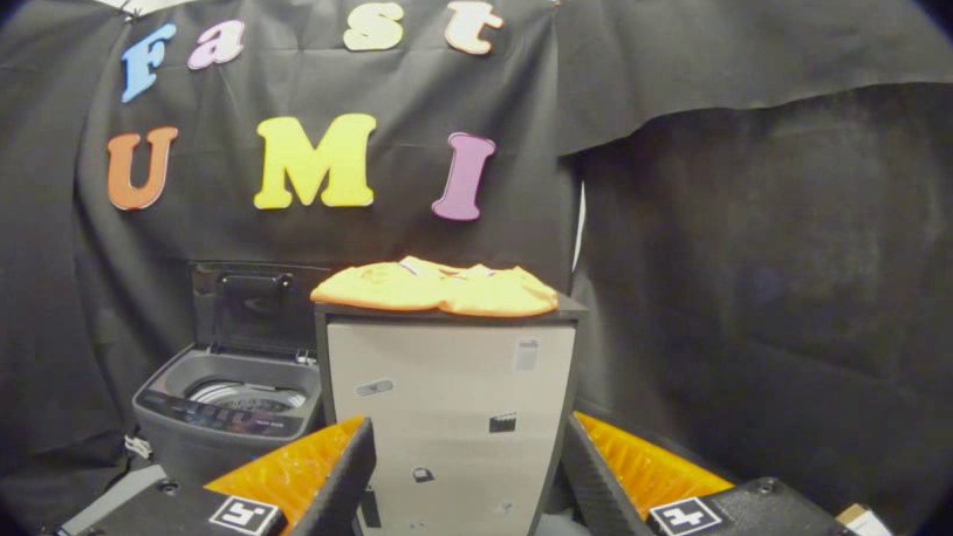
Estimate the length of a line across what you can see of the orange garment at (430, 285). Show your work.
Real span ≈ 34.3 cm
Edges: (326, 279), (555, 293)
Span in the image = sqrt((555 - 326)^2 + (293 - 279)^2) = 229 px
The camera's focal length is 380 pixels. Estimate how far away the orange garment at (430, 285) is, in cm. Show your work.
Depth = focal length * real span / span in the image = 380 * 34.3 / 229 = 56.9 cm
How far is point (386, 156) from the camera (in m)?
1.012
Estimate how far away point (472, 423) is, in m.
0.512
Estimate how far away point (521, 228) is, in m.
1.109
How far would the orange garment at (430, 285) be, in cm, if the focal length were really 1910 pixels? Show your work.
Depth = focal length * real span / span in the image = 1910 * 34.3 / 229 = 286.1 cm
